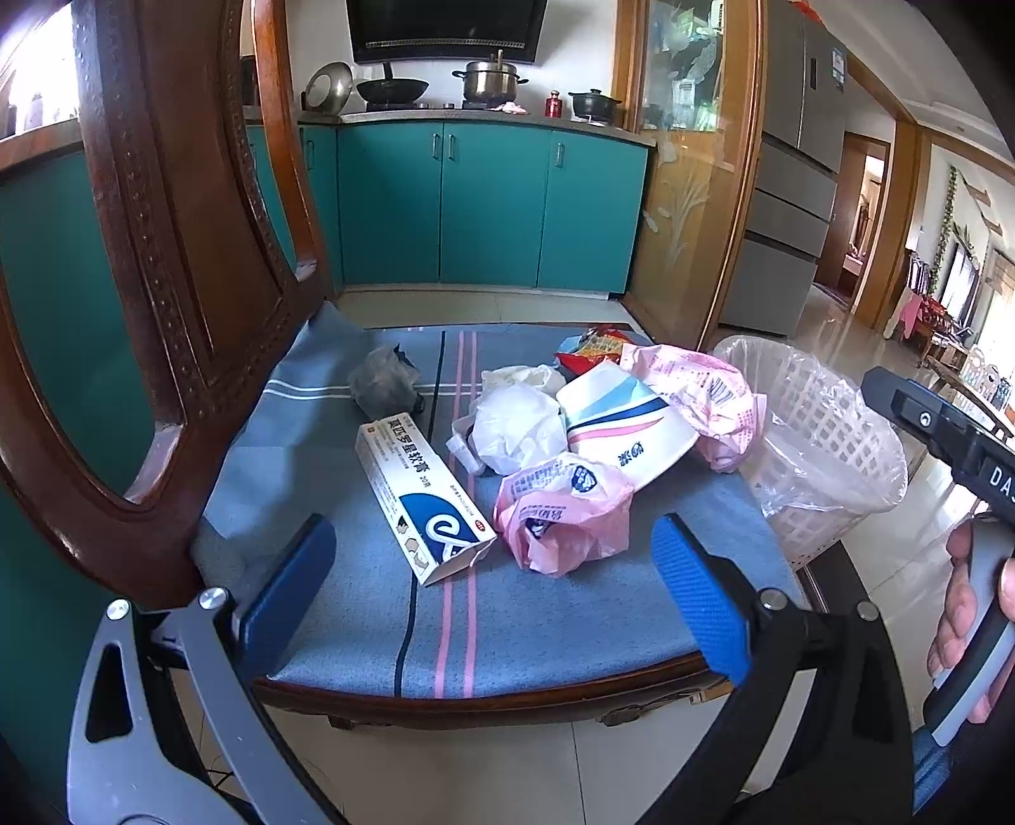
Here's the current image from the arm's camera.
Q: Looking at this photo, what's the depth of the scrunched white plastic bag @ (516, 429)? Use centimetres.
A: 24.5
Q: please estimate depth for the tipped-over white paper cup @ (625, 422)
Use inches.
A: 9.9
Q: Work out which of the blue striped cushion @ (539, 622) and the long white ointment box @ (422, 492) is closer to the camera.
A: blue striped cushion
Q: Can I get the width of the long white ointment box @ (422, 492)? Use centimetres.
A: 5.3
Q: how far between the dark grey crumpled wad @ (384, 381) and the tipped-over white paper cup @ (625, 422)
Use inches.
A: 7.5
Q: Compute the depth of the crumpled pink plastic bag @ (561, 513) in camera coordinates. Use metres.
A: 0.188
